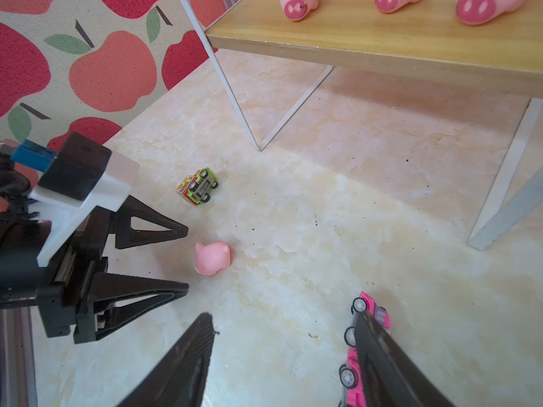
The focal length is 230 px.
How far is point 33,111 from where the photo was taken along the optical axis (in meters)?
0.479

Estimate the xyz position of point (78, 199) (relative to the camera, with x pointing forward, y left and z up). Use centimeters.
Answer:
(15.7, 12.8, 0.3)

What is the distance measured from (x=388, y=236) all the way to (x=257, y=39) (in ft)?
0.703

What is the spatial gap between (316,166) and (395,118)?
0.126 m

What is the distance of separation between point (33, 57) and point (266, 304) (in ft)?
1.993

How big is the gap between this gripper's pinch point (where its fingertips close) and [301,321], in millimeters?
141

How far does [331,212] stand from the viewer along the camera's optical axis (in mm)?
268

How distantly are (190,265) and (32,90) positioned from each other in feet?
1.621

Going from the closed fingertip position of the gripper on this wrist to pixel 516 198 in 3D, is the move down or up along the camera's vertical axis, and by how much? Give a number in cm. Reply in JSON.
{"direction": "up", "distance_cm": 5.0}

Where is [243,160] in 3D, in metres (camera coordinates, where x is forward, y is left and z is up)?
(0.361, 0.043, 0.064)

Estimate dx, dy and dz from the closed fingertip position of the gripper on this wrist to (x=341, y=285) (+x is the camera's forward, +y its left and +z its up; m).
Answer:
(0.130, -0.065, -0.028)

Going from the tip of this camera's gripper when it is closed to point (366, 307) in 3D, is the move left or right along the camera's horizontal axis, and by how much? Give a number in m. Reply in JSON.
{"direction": "right", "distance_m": 0.075}

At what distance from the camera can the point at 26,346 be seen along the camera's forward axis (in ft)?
1.051

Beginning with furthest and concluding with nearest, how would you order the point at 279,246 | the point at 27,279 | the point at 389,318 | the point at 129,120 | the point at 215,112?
the point at 129,120 > the point at 215,112 > the point at 279,246 > the point at 389,318 > the point at 27,279

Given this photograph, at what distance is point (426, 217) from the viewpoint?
23.0cm

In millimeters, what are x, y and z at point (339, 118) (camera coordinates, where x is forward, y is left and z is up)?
(338, -103, 120)

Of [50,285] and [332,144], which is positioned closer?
[50,285]

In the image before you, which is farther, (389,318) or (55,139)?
(55,139)

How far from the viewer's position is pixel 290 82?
425 mm

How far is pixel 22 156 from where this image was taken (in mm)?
143

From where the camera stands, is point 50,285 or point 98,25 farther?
point 98,25

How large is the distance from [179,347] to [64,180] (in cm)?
13.5

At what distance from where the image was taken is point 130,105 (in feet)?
1.931

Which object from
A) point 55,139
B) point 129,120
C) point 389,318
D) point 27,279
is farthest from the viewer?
point 129,120

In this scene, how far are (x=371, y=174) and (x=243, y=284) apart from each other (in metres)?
0.194

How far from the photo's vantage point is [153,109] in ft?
1.782

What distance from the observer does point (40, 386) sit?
11.16 inches
